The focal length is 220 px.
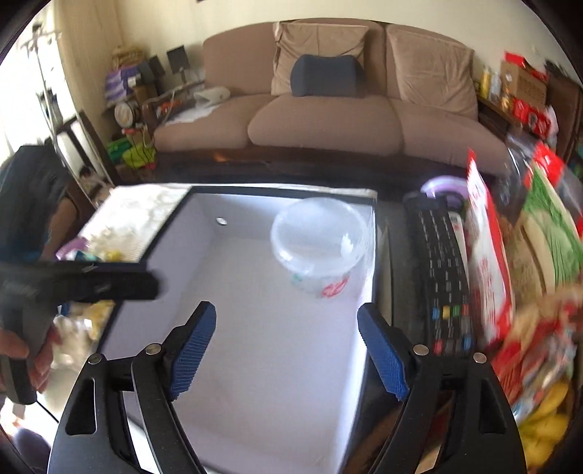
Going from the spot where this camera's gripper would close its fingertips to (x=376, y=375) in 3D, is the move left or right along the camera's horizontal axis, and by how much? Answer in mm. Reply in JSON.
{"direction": "right", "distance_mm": 75}

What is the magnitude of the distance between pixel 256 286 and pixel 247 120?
846mm

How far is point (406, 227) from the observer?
24.2 centimetres

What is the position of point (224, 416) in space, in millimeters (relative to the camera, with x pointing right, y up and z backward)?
(-77, -218, -213)

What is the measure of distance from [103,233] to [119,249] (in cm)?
13.0

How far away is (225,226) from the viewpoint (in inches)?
14.54

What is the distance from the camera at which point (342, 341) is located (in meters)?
0.273

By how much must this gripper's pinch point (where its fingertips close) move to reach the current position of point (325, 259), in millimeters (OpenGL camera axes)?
(42, 19, -113)

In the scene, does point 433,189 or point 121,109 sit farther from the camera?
point 121,109

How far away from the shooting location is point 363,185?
3.179 ft

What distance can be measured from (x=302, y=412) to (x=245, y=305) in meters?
0.170

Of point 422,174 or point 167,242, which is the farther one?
point 422,174

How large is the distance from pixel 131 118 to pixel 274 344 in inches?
74.07

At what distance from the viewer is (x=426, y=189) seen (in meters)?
0.316

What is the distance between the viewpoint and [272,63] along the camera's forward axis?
1.002 m

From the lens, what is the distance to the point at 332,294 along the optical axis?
1.015 ft

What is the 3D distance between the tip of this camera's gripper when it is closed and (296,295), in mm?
197

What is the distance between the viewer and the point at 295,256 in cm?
24.4

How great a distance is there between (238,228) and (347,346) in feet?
0.807

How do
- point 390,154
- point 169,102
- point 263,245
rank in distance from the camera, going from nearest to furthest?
point 263,245, point 390,154, point 169,102

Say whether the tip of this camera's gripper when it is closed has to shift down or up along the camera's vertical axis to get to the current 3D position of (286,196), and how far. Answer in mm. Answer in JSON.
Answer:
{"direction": "up", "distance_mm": 100}

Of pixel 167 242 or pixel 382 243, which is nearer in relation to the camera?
pixel 382 243

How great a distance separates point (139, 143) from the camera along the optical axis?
3.729ft

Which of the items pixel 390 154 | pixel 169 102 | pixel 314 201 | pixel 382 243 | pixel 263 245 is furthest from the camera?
pixel 169 102

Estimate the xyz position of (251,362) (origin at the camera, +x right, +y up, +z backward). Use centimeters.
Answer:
(-4.5, -15.8, -26.4)

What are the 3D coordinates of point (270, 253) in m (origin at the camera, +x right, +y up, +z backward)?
(-0.024, -0.017, -0.363)

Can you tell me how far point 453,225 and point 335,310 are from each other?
7.74 inches
